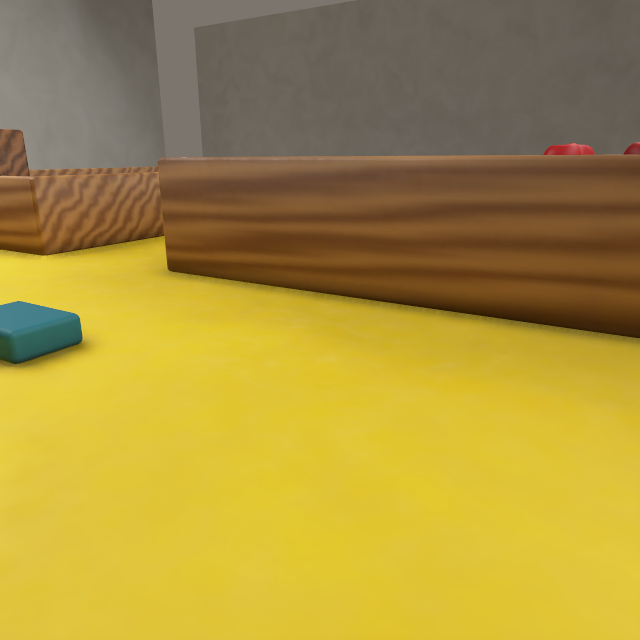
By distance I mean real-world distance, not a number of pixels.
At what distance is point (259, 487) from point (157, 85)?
24.487 feet

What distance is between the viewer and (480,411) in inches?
18.68

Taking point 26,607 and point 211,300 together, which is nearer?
point 26,607

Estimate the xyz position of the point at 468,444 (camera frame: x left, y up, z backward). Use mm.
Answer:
(-118, -99, -420)

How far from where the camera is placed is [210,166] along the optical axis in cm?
93.3

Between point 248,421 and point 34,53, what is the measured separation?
21.021ft

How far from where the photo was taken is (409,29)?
25.567ft

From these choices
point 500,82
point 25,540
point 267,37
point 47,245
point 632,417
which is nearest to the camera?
point 25,540

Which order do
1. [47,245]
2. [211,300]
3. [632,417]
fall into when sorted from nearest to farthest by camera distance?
1. [632,417]
2. [211,300]
3. [47,245]

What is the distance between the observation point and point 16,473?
1.264ft

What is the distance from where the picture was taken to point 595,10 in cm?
659.4

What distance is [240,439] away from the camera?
0.430 meters

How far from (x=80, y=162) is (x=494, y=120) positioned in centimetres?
553.7

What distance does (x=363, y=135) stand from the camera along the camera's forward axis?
8.584 metres

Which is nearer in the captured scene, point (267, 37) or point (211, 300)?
point (211, 300)

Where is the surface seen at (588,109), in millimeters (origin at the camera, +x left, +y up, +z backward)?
(-3515, 2756, -6902)

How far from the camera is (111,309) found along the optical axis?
800 millimetres

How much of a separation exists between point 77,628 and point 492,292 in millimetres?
625

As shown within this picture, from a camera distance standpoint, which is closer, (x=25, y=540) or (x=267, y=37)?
(x=25, y=540)

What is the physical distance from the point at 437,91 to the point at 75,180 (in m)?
7.587

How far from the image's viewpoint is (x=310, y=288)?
89.0 centimetres

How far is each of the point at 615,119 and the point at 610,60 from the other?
0.719 metres

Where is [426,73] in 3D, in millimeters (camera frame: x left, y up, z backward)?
(-1582, 3661, -7830)
